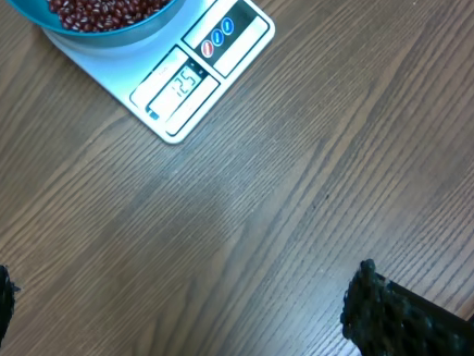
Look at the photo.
The horizontal and vertical correction to target the white scale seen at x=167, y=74 is 16 mm to the left and 1 mm up.
The gripper's remaining advance to be level with the white scale is 254 mm.
